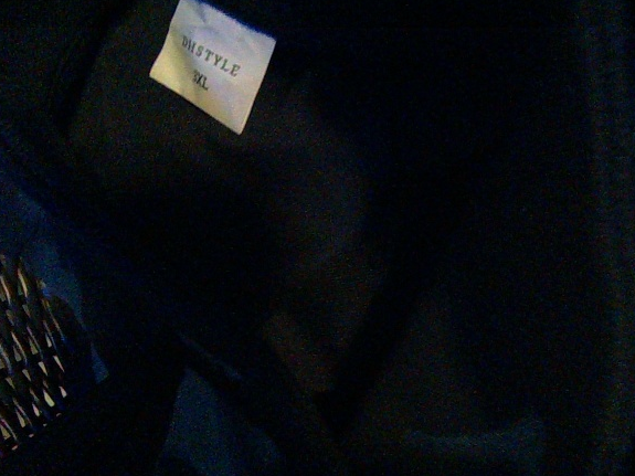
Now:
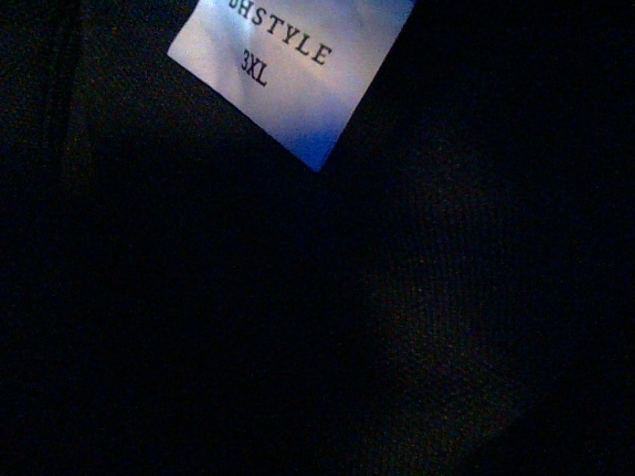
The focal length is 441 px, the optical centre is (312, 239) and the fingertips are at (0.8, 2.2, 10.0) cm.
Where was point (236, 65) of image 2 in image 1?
[190, 79]
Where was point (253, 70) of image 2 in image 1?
[199, 81]
